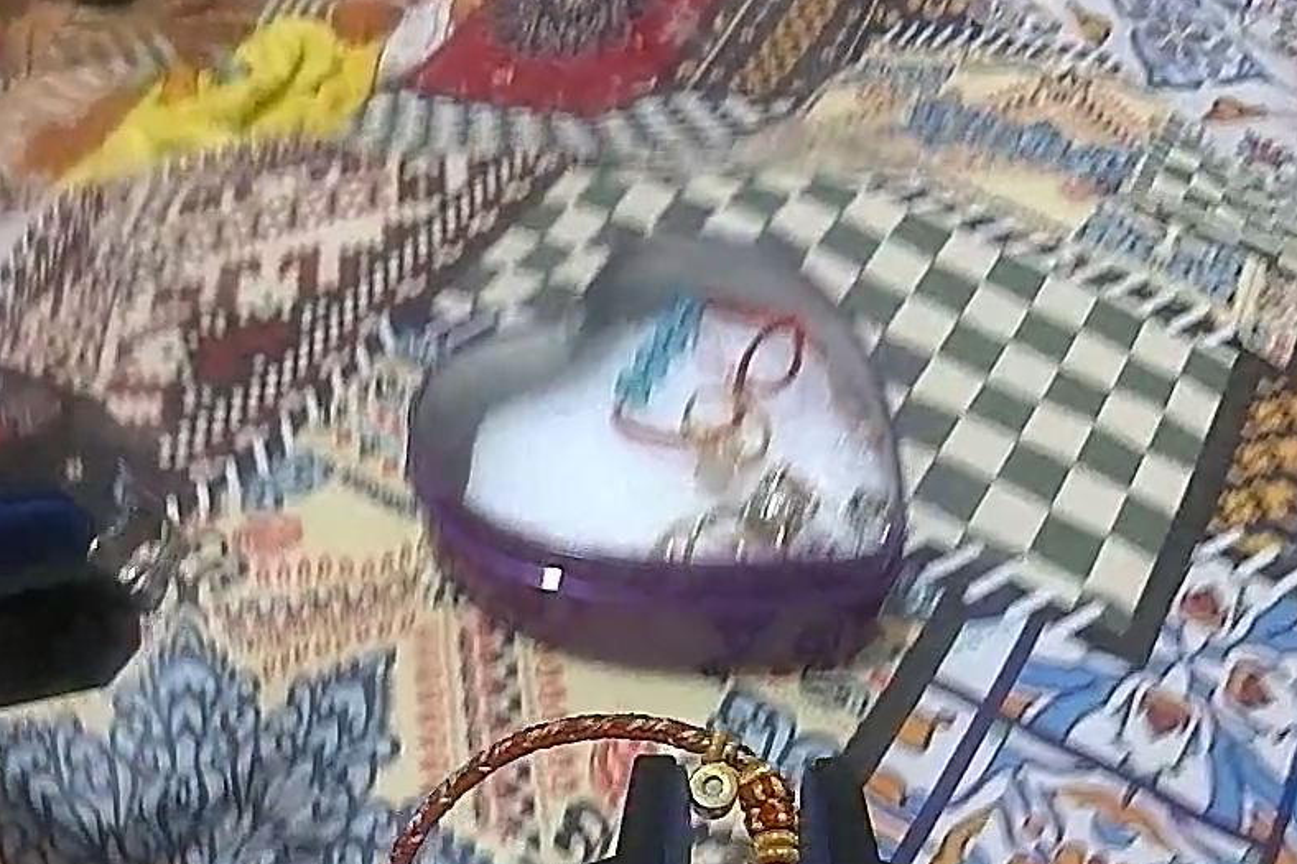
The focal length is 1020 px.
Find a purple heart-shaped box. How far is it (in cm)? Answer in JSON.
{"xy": [754, 608], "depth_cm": 18.8}
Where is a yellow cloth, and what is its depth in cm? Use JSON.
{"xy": [287, 81], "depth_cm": 56.6}
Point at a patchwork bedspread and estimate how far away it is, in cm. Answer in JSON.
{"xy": [1284, 683], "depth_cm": 19.9}
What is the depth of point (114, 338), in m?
0.267
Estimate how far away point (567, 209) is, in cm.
29.1
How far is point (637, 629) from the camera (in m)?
0.193
